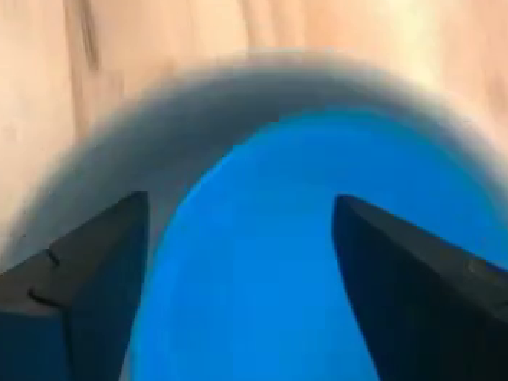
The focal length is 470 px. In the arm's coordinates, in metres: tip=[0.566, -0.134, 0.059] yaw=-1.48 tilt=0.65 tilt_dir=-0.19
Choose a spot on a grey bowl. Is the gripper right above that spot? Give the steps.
Grey bowl: at (111, 158)
Where the gripper would land: (200, 226)
Error right in the image ≈ -0.033 m
Error up in the image ≈ 0.023 m
Image right, in the arm's axes = (cos(yaw), sin(yaw)) = (cos(-1.48), sin(-1.48)) = (0.091, -0.996)
Image up, in the arm's axes = (-sin(yaw), cos(yaw)) = (0.996, 0.091)
Move = error right · image right + error up · image up = -0.033 · (0.091, -0.996) + 0.023 · (0.996, 0.091) = (0.020, 0.035) m
Goal = tip + move = (0.566, -0.134) + (0.020, 0.035) = (0.586, -0.099) m
Distance to move = √(0.020² + 0.035²) = 0.040 m
Lined up (within 0.02 m)? 0.040 ≥ 0.02, so no
